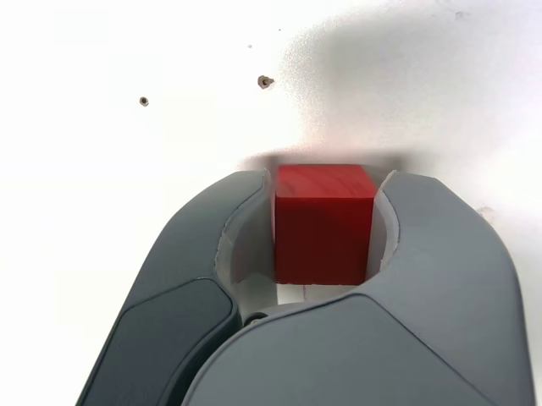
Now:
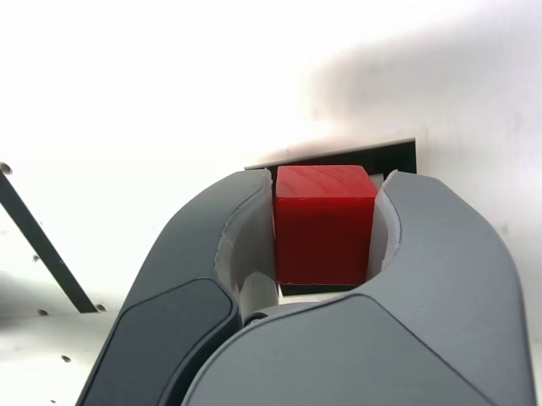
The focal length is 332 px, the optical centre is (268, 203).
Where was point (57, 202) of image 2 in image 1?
out of view
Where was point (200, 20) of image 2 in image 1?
out of view
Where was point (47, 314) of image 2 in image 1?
out of view
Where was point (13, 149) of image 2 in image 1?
out of view
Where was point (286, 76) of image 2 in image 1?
out of view
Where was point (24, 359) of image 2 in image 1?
out of view
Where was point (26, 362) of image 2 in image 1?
out of view
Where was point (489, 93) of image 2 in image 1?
out of view
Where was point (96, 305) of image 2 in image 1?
out of view
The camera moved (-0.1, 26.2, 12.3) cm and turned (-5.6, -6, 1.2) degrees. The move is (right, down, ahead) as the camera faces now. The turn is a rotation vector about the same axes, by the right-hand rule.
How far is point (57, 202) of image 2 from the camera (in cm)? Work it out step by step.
Same point in image 1: out of view, so can't triangulate
Depth ≈ 23.7 cm
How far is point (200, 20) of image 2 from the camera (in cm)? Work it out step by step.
Same point in image 1: out of view, so can't triangulate
Depth ≈ 16.4 cm
